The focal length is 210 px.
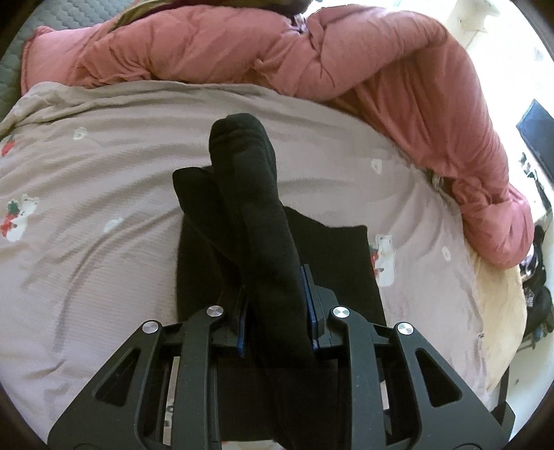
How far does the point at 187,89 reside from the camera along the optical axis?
0.332 m

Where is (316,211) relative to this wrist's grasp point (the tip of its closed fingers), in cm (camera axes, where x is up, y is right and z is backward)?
(4.8, 5.6, -16.9)

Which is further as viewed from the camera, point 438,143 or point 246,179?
point 438,143

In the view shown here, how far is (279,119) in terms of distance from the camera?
382mm

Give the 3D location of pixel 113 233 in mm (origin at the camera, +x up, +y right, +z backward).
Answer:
(-15, -192, -196)

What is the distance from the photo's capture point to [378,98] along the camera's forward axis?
0.415 m

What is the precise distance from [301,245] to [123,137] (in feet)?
1.065

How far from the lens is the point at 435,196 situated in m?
0.442

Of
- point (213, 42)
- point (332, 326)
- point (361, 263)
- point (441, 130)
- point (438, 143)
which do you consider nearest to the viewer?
point (332, 326)

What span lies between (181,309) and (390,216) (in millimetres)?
349

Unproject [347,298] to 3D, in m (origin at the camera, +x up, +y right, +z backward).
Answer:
(-0.088, 0.080, -0.220)

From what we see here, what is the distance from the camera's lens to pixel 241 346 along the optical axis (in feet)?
0.214

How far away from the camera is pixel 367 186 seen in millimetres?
362

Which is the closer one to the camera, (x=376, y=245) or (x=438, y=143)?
(x=376, y=245)

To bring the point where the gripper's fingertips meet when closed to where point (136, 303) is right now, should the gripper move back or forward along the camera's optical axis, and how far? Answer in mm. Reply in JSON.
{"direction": "forward", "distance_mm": 40}

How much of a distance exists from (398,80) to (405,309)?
48.0cm

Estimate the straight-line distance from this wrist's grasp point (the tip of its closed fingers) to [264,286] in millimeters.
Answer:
45

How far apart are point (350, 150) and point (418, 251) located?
0.783 feet

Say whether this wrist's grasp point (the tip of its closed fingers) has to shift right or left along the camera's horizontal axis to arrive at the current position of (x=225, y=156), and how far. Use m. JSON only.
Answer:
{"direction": "left", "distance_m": 0.024}

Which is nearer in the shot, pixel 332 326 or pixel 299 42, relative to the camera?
pixel 332 326

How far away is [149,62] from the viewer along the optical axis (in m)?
0.274

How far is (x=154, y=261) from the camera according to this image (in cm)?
20.1

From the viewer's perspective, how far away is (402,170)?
42.6 centimetres

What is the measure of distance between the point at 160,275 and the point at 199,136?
0.718 ft

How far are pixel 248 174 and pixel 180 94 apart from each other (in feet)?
1.216

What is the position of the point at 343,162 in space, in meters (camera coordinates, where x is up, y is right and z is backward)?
(0.108, 0.124, -0.373)

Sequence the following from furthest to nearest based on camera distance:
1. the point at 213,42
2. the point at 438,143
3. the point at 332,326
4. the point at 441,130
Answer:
1. the point at 438,143
2. the point at 441,130
3. the point at 213,42
4. the point at 332,326
